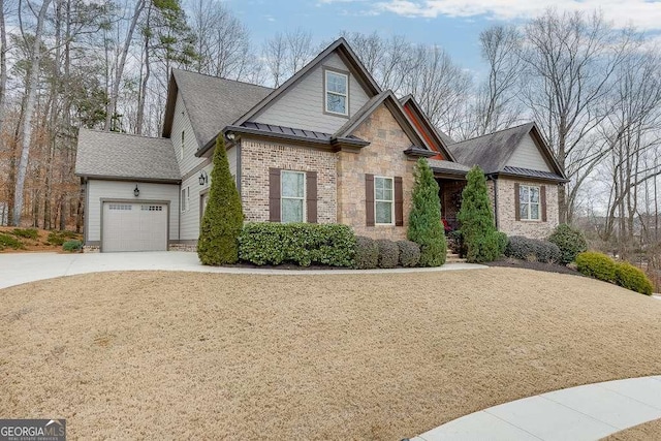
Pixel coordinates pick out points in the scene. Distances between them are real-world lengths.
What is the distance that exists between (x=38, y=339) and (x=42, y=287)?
8.77 ft

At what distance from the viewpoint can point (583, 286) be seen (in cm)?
1054

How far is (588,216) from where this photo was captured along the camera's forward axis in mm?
33719

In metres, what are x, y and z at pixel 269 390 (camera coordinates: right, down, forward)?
(-0.62, 1.73, 4.02)

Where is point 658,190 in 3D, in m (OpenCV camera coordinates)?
(22.88, -2.09, 27.62)

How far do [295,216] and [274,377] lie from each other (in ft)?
24.7

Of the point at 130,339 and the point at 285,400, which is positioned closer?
the point at 285,400

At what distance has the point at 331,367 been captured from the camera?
4605 millimetres

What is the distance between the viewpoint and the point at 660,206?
1088 inches

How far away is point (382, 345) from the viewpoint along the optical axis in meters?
5.30

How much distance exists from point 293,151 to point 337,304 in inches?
242

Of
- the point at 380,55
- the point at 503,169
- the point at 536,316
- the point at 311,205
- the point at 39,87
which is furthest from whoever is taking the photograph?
the point at 380,55

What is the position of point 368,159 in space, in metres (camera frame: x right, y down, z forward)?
(1.19, -1.93, 12.55)

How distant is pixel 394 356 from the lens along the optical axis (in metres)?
5.02

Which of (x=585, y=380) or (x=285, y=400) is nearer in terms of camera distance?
(x=285, y=400)

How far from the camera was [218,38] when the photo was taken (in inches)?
1058

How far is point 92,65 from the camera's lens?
25.1 metres

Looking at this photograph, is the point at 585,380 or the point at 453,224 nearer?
the point at 585,380

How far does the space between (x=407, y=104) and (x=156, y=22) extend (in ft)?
66.0

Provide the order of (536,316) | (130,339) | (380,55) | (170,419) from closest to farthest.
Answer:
(170,419) → (130,339) → (536,316) → (380,55)

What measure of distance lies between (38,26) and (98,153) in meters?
9.36

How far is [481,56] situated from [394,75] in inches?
268

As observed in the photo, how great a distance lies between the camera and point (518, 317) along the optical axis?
279 inches
